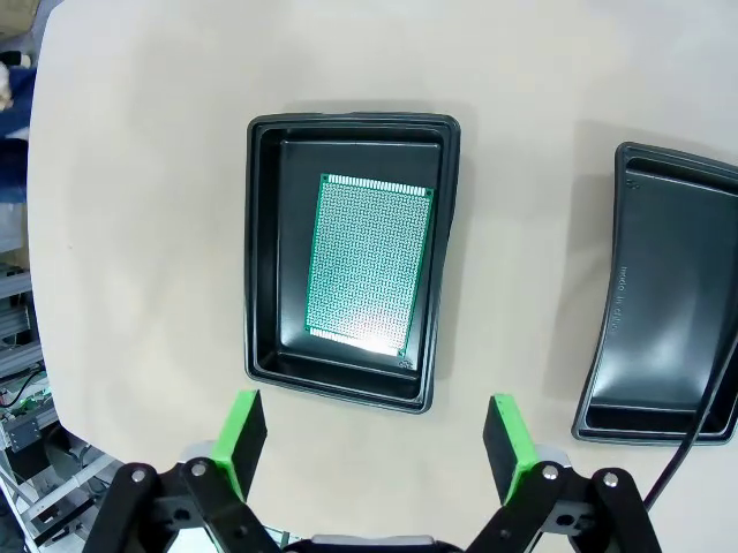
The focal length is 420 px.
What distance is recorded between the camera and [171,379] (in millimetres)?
366

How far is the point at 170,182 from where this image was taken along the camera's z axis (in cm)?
32.0

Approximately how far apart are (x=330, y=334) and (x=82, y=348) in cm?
33.0

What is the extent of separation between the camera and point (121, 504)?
0.08 metres

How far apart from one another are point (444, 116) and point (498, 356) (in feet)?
0.53

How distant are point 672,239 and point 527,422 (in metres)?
0.17

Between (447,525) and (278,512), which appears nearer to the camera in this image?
(447,525)

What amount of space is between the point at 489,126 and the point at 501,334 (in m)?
0.14

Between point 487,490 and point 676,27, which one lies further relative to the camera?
point 487,490

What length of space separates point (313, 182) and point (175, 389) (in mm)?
245

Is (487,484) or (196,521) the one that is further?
(487,484)

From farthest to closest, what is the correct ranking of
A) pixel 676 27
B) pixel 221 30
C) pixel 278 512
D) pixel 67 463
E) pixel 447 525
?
pixel 67 463 → pixel 278 512 → pixel 447 525 → pixel 221 30 → pixel 676 27

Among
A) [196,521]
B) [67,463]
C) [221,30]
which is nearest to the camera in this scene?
[196,521]

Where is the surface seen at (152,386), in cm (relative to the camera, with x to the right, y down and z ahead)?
(-22.2, 10.2, 37.7)

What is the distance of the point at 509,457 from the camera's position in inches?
4.15

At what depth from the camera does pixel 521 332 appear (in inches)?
10.47

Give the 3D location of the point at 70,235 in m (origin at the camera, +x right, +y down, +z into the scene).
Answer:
(-0.333, -0.058, 0.374)

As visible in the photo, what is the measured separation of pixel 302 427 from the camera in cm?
33.2

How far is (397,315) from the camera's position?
287 millimetres

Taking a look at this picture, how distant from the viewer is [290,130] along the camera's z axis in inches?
10.39

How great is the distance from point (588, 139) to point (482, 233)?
0.10 meters

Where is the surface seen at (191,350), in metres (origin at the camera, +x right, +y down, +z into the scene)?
(-0.161, 0.058, 0.349)

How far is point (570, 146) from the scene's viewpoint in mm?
232
